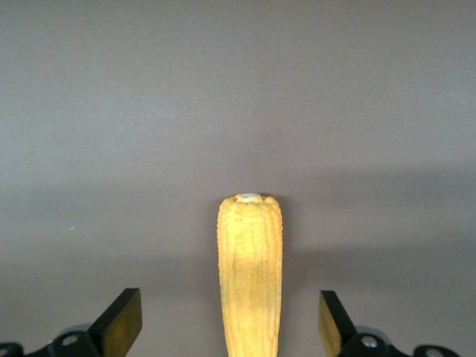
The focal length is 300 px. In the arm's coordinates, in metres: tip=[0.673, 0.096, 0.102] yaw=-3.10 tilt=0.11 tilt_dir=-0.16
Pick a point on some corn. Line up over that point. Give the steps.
Corn: pixel (249, 217)
Going straight down, the gripper lands at: (246, 261)
Error right in the image ≈ 0.002 m
Error up in the image ≈ 0.032 m
Image right, in the arm's axes = (cos(yaw), sin(yaw)) = (cos(-3.10), sin(-3.10)) = (-0.999, -0.042)
Image up, in the arm's axes = (-sin(yaw), cos(yaw)) = (0.042, -0.999)
Move = error right × image right + error up × image up = 0.002 × (-0.999, -0.042) + 0.032 × (0.042, -0.999) = (-0.001, -0.032) m
Target = tip + move = (0.673, 0.096) + (-0.001, -0.032) = (0.672, 0.064) m
Distance to move = √((-0.001)² + (-0.032)²) = 0.032 m
Lined up before the move (within 0.02 m)? 0.032 ≥ 0.02, so no
